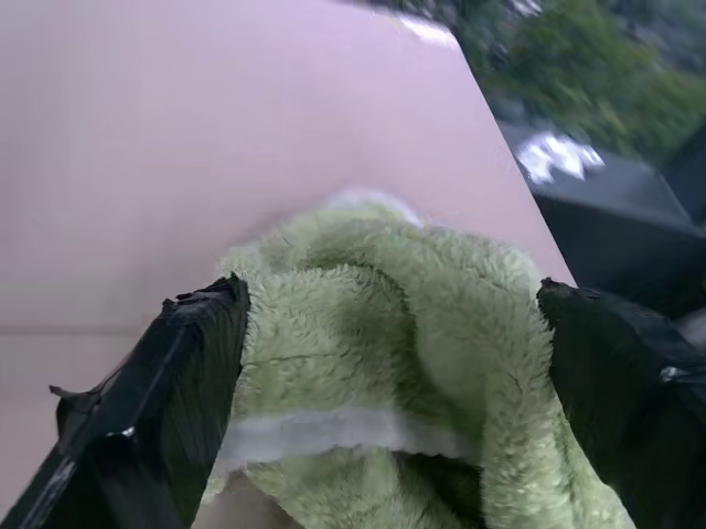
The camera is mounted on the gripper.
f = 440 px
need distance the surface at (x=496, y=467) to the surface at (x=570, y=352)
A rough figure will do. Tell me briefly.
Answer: Somewhere around 3 centimeters.
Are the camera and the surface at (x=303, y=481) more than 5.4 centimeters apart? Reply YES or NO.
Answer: YES
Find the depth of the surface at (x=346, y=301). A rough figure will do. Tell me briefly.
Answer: Around 11 centimeters.
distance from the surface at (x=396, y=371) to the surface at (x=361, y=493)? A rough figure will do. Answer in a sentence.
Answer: It's about 3 centimeters.
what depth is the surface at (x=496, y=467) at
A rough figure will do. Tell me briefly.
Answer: 9 centimeters.
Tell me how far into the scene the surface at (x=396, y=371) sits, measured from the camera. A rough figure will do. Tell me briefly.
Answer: Somewhere near 11 centimeters.
